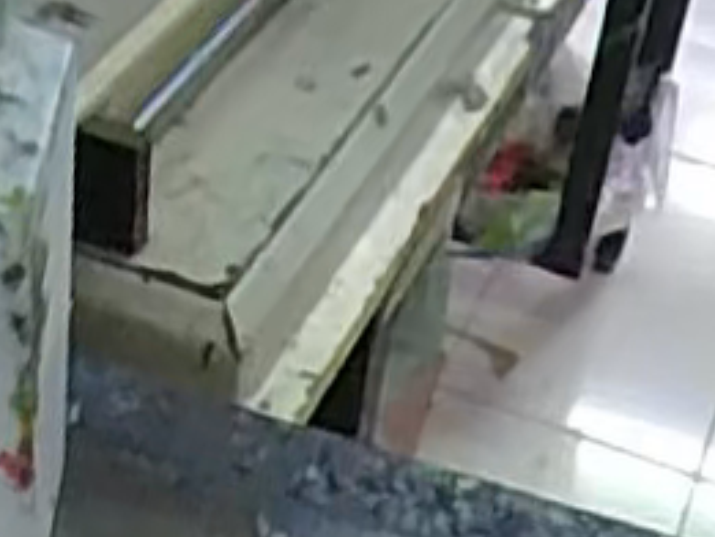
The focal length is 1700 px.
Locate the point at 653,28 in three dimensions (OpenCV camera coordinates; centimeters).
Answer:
(27.8, -22.6, 164.2)

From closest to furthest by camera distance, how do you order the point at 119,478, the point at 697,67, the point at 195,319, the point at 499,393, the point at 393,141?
the point at 119,478, the point at 195,319, the point at 393,141, the point at 499,393, the point at 697,67

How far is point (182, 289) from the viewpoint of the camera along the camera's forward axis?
737mm

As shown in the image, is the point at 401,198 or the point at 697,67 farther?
the point at 697,67

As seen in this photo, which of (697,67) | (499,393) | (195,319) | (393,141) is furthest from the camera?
(697,67)

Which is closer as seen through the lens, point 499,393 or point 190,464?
point 190,464

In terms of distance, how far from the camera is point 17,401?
0.496 meters

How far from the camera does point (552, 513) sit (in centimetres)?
64.5

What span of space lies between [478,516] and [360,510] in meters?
0.044

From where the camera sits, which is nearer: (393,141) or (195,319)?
(195,319)

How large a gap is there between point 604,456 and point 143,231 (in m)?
1.146

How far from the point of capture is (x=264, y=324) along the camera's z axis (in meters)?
0.762

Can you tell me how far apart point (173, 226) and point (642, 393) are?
1.378 metres

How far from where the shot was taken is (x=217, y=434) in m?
0.660

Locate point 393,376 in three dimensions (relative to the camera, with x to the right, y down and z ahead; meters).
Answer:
(0.035, 0.106, 1.681)

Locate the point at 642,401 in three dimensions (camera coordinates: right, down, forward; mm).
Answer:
(339, 159, 2062)

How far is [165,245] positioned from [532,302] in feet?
3.804

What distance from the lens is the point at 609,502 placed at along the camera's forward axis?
1807 mm

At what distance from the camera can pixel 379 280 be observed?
0.843 metres

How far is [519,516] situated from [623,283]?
1373 mm

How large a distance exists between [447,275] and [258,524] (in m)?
1.141

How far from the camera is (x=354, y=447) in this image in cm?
65.8

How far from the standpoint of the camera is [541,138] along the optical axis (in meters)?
1.654
